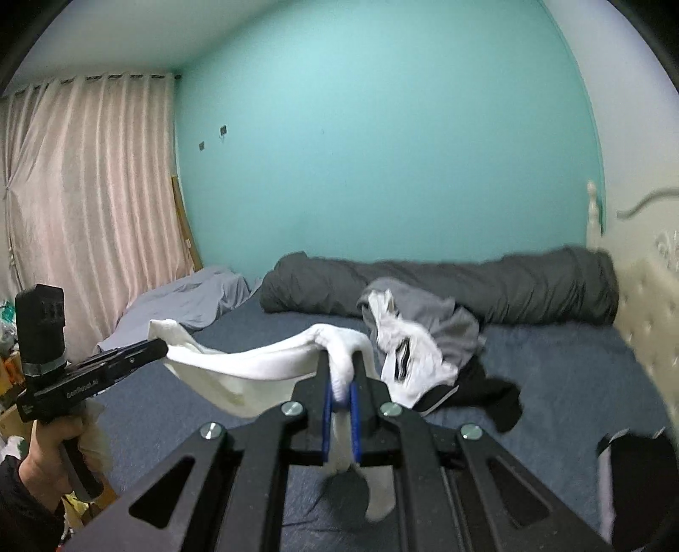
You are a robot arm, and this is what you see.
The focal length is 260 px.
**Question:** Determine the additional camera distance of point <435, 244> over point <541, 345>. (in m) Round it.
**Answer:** 0.5 meters.

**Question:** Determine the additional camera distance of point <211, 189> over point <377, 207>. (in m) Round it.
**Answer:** 0.4 meters.

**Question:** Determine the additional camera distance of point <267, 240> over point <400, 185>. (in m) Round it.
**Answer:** 0.4 meters.

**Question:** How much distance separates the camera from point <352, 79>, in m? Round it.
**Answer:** 1.0 meters.

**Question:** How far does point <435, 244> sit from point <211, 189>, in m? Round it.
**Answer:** 1.6 meters.

